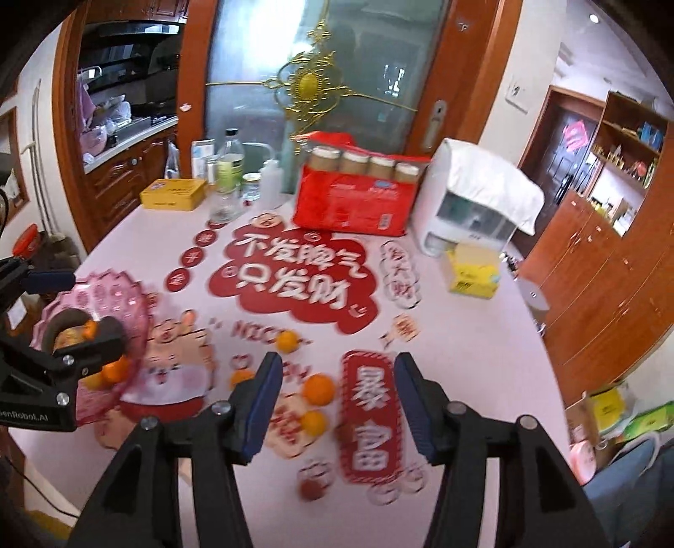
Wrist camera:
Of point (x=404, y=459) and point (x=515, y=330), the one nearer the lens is point (x=404, y=459).
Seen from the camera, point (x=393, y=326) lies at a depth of 17.8 inches.
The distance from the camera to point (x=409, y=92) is 20.0 inches.
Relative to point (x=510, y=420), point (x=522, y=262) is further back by 60.4 inches.
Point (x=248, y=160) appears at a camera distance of 26.3 inches.
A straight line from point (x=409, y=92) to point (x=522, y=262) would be 80.3 inches long.
